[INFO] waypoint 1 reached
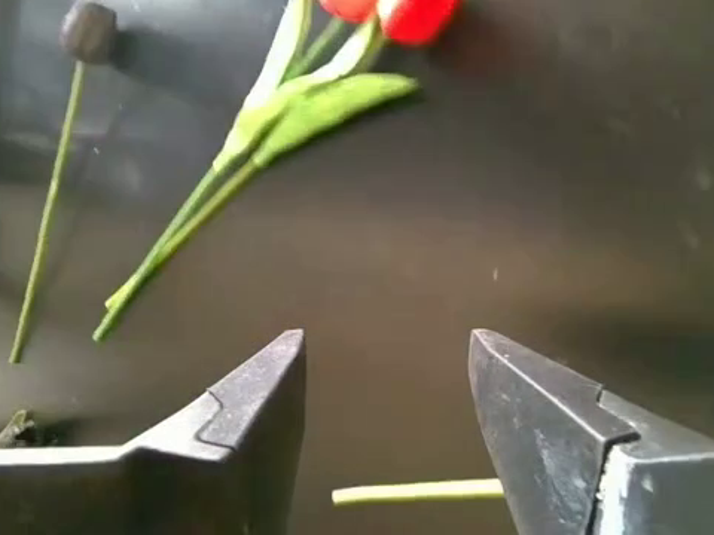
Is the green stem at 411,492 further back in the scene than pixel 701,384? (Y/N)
Y
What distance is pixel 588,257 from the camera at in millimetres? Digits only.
186
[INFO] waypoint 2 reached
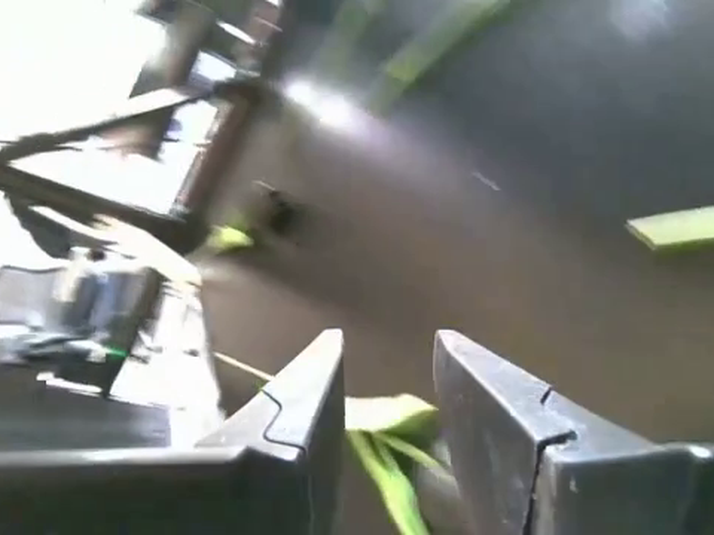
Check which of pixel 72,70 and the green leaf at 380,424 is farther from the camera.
pixel 72,70
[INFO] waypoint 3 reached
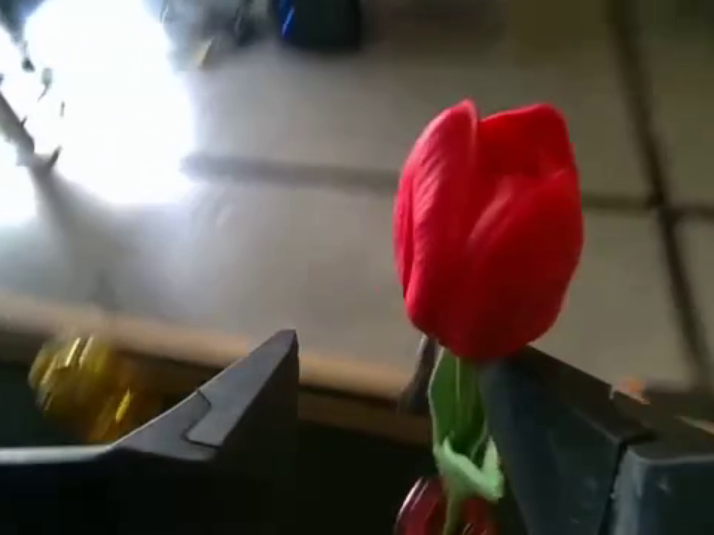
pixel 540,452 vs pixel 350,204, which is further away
pixel 350,204
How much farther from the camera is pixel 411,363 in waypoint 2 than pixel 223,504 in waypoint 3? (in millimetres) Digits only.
197
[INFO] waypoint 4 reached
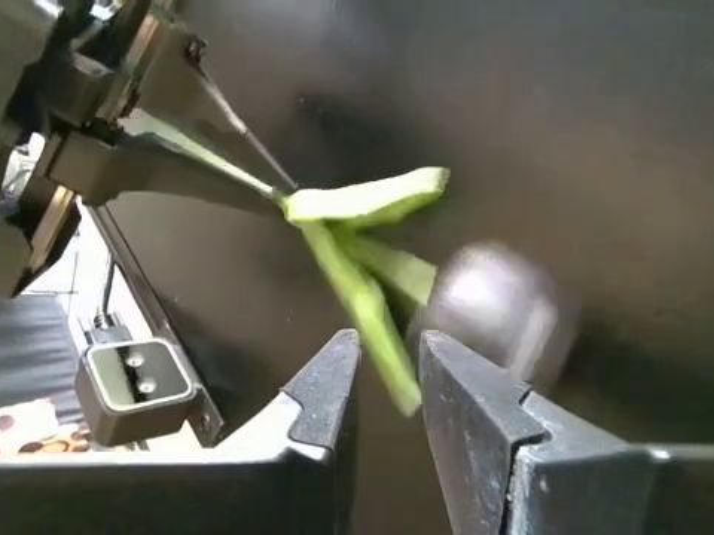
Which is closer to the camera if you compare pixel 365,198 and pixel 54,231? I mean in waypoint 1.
pixel 365,198
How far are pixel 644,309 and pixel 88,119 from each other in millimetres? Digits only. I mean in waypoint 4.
195
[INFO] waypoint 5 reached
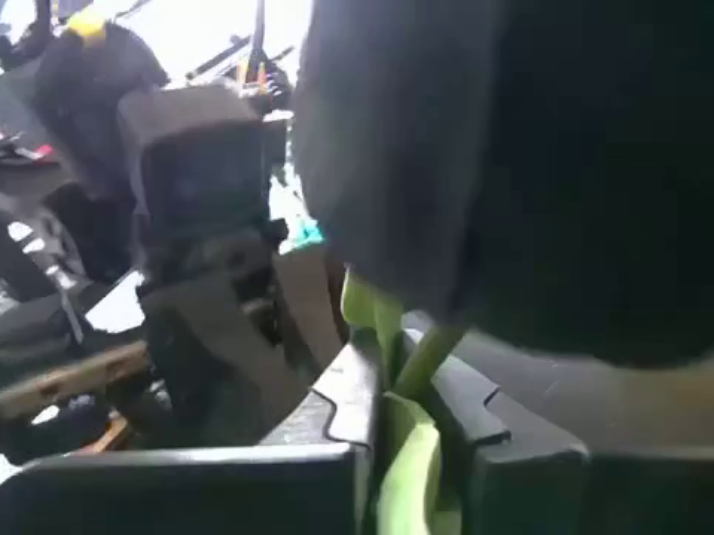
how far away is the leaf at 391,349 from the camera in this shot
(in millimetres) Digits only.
98
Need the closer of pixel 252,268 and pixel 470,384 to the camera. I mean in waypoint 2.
pixel 470,384
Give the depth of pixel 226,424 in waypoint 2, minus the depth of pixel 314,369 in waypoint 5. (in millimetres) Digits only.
-100
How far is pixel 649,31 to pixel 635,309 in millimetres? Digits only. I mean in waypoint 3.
1981
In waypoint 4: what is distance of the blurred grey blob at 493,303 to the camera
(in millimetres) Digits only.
137
